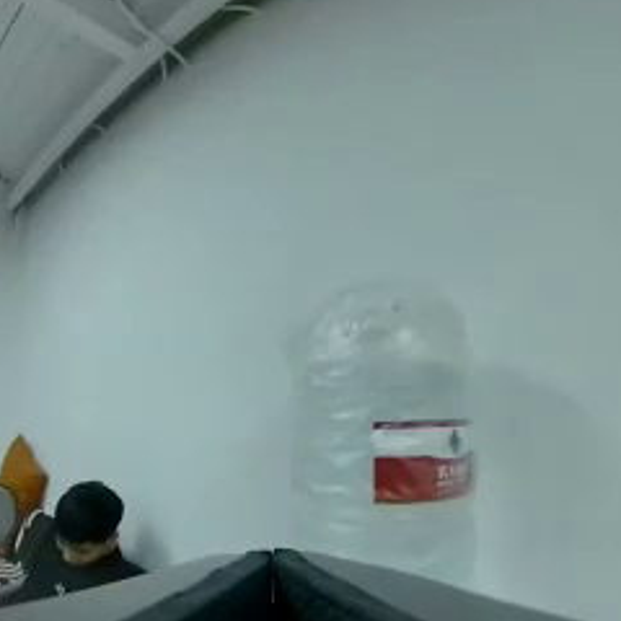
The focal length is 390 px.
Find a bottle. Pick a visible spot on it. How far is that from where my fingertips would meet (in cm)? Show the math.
Where the fingertips would meet: pixel (256, 542), depth ~ 10.7 cm
Bottle: pixel (386, 417), depth ~ 45.0 cm
Ahead = object depth - fingertip depth = 45.0 - 10.7 = 34.3 cm
Right of the fingertips ~ 13.2 cm
Down from the fingertips ~ 1.7 cm
Total distance = sqrt(ahead**2 + right**2 + down**2) = sqrt(34.3**2 + 13.2**2 + 1.7**2) = 36.8 cm
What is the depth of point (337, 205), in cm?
87.4
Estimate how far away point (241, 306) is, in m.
1.02
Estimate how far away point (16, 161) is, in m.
2.30
